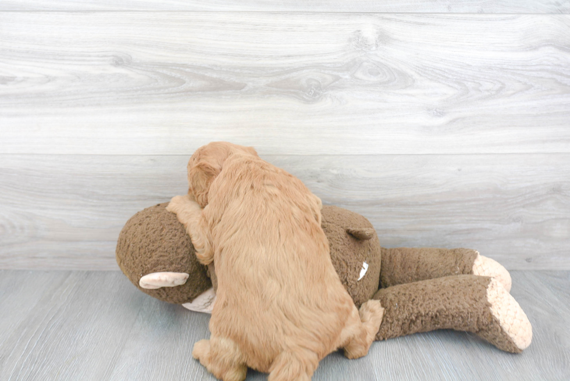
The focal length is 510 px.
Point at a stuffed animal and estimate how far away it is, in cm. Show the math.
Location: (360, 273)
Edge pixels: (119, 246), (517, 305)
Apparent size = √((517 − 119)² + (305 − 246)²) = 402 px
Real size ≈ 55.0 cm
Distance = focal length × real size ÷ apparent size = 510 × 55.0 ÷ 402 = 69.8 cm
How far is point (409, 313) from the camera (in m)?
0.69
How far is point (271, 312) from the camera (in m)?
0.59
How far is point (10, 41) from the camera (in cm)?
79.1
